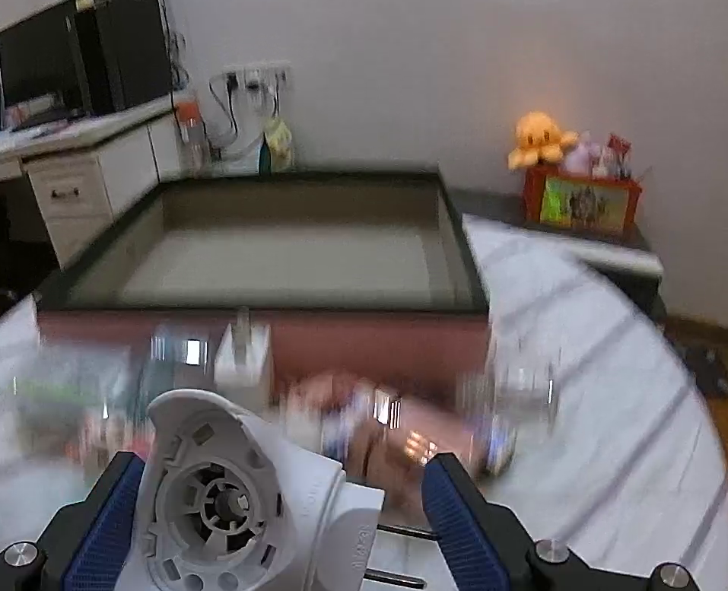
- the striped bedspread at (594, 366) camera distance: 27.6 centimeters
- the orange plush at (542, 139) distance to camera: 114.4 centimeters
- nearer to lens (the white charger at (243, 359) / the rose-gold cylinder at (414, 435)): the rose-gold cylinder
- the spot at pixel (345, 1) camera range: 120.1 centimeters
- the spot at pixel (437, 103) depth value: 131.7 centimeters
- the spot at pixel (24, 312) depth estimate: 32.8 centimeters
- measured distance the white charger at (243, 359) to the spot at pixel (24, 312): 25.6 centimeters
